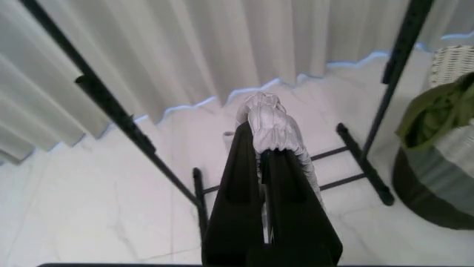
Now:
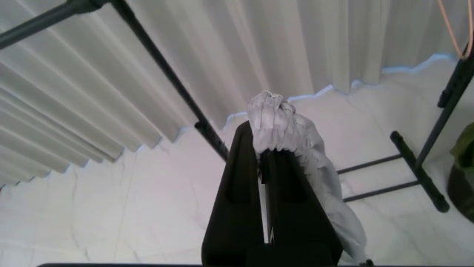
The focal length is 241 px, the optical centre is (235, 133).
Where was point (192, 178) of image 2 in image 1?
[116, 180]
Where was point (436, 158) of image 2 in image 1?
[379, 150]
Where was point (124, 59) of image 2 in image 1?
[22, 24]
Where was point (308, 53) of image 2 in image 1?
[251, 37]
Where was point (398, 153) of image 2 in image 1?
[343, 145]
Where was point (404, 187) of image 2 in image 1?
[351, 180]
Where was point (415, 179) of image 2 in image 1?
[361, 172]
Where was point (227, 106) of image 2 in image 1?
[165, 99]
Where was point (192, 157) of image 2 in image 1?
[119, 156]
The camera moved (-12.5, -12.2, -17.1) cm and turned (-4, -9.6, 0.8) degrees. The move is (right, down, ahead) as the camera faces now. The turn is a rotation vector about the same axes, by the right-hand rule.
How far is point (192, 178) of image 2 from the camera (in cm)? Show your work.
In image 1: (116, 180)
Lens distortion: small
Without the rotation = (116, 180) rotated by (4, 9.6, -0.8) degrees = (164, 162)
Shift in x = 164 - 192 = -28 px
Pixels from centre = 164 - 235 = -71 px
Depth = (focal length * move right - pixels from centre * move ahead) / shift = (241 * (-12.5) - (-71) * (-17.1)) / (-28) = (-3012.5 - 1214.1) / (-28) = -4226.6 / (-28) = 151.0 cm
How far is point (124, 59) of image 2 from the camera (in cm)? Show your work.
In image 1: (22, 24)
Lens distortion: small
Without the rotation = (22, 24) rotated by (4, 9.6, -0.8) degrees = (79, 20)
Shift in x = 79 - 124 = -45 px
Pixels from centre = 79 - 235 = -156 px
Depth = (focal length * move right - pixels from centre * move ahead) / shift = (241 * (-12.5) - (-156) * (-17.1)) / (-45) = (-3012.5 - 2667.6) / (-45) = -5680.1 / (-45) = 126.2 cm
